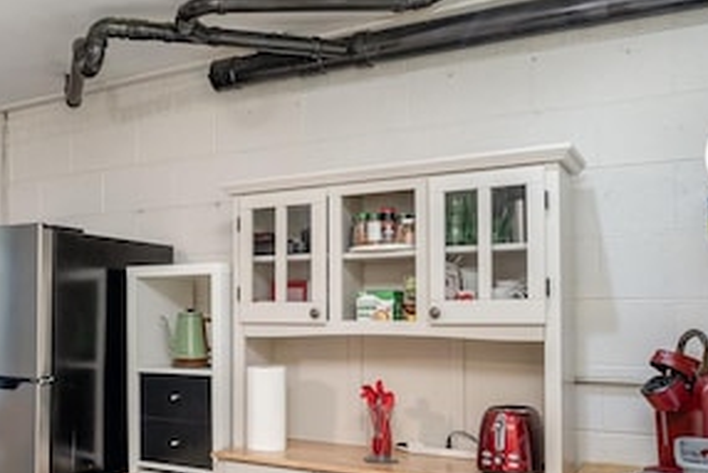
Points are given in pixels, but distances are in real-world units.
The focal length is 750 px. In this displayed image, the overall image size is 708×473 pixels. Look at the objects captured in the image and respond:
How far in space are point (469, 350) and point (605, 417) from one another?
45cm

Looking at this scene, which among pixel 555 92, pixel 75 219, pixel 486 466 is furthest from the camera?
pixel 75 219

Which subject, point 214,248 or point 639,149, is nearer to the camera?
point 639,149

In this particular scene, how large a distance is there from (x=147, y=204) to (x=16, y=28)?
927 mm

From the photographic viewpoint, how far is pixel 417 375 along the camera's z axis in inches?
107

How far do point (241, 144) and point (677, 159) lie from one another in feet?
4.98

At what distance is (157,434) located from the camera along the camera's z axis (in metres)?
2.66

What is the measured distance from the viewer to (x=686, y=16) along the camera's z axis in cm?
257

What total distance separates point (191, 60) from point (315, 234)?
1.07 metres

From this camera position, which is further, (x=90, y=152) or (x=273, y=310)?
(x=90, y=152)

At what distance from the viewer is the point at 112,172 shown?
3.37 meters

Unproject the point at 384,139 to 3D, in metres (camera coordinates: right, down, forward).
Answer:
(0.09, -0.35, 2.89)

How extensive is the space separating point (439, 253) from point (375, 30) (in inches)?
35.9

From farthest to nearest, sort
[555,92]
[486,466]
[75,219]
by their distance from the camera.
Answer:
1. [75,219]
2. [555,92]
3. [486,466]

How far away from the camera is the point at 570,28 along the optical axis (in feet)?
8.64

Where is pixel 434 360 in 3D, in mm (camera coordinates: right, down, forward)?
(260, 435, 2691)

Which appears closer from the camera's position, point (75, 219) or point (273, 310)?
point (273, 310)

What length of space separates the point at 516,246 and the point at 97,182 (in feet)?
6.53

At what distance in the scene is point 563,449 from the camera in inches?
89.2

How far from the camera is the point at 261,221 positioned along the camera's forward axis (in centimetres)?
268

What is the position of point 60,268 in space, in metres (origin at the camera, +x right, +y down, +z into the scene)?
(-1.06, 0.11, 2.57)

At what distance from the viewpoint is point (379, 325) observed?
244cm

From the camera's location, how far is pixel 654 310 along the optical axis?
2.51 meters
